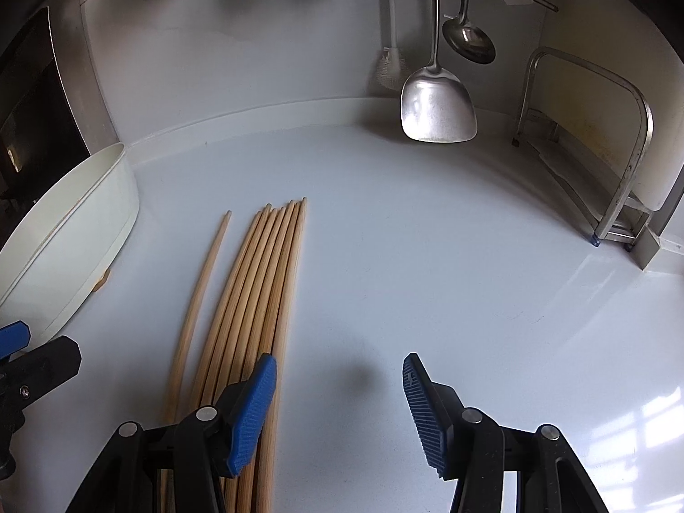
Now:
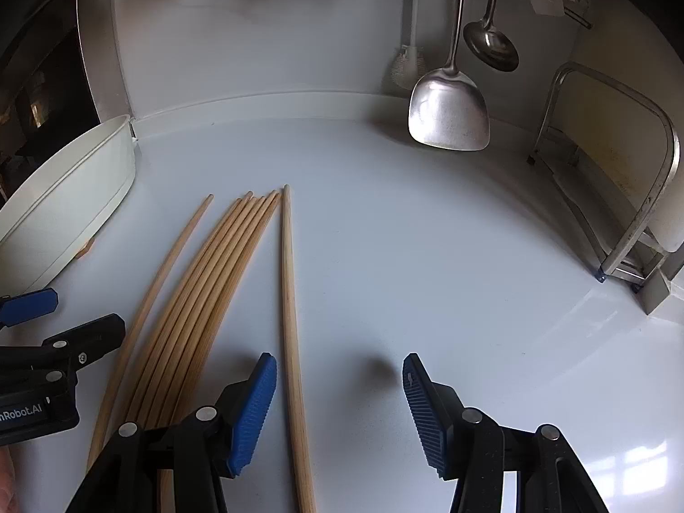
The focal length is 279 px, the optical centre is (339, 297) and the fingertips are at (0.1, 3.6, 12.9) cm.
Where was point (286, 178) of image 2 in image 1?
[297, 189]
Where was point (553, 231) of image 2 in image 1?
[545, 206]
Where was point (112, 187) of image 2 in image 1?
[122, 215]
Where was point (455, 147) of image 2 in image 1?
[446, 140]
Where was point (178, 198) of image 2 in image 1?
[194, 218]
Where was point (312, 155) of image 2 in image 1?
[317, 164]
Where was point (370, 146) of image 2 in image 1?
[365, 148]
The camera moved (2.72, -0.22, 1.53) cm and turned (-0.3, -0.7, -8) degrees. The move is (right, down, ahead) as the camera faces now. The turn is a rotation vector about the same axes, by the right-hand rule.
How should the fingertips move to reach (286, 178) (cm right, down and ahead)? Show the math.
Match in image 1: (297, 189)
Lens distortion: too large to triangulate
Depth by eye ≈ 22.6 cm
Right of the camera ≈ -4.7 cm
Down from the camera ≈ -10.5 cm
Offset = (right, down, depth) - fingertips = (-4.7, -10.5, 22.6) - (0.1, 3.6, 12.9) = (-4.8, -14.1, 9.7) cm
If I closed now, would that point be between the fingertips? no
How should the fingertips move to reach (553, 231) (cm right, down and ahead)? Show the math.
Match in image 1: (545, 206)
Lens distortion: too large to triangulate
Depth by eye ≈ 19.7 cm
Right of the camera ≈ 19.8 cm
Down from the camera ≈ -6.1 cm
Offset = (right, down, depth) - fingertips = (19.8, -6.1, 19.7) - (0.1, 3.6, 12.9) = (19.7, -9.7, 6.8) cm
If I closed now, would that point be between the fingertips? no
